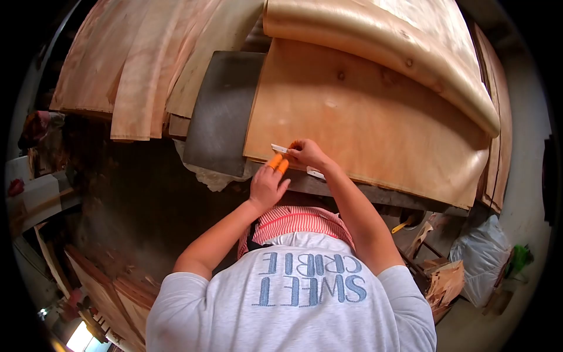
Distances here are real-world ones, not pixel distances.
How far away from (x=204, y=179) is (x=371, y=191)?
0.985 meters

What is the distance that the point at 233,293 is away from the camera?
0.190 metres

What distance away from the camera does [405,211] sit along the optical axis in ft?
2.205

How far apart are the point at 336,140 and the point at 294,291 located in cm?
42.0

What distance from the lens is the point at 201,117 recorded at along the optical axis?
1.619 ft

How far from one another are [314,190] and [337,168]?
5.96 inches

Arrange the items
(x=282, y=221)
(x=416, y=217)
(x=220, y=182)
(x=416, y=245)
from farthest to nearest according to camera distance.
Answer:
(x=416, y=245) > (x=220, y=182) > (x=416, y=217) > (x=282, y=221)

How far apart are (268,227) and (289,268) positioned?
207 mm

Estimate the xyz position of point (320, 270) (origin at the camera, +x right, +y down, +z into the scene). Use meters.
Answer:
(0.053, 0.121, 0.218)

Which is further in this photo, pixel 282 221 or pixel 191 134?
pixel 191 134

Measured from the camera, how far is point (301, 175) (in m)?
0.522

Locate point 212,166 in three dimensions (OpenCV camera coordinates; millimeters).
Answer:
(-210, -41, 519)

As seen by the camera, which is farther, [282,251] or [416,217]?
[416,217]

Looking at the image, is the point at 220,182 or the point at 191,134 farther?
the point at 220,182

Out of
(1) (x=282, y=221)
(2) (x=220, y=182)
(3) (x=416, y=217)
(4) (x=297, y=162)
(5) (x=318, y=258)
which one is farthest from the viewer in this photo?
(2) (x=220, y=182)

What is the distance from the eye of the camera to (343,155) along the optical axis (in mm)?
507

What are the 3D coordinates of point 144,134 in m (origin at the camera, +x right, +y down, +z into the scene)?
(-0.508, -0.171, 0.508)

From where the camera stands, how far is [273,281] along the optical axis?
20.0 centimetres

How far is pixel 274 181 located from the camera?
0.439 meters

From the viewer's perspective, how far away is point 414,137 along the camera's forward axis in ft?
1.638

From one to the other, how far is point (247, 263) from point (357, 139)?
451mm

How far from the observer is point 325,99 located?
1.544ft

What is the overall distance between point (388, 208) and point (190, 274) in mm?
830
